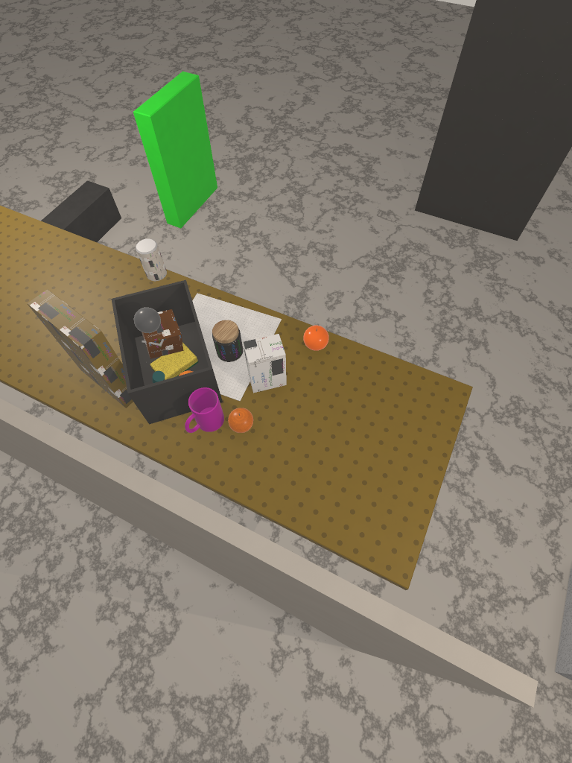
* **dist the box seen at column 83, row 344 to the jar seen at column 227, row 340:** 35.7 cm
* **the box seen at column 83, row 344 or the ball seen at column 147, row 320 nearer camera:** the box
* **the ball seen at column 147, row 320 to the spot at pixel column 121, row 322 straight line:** 8.7 cm
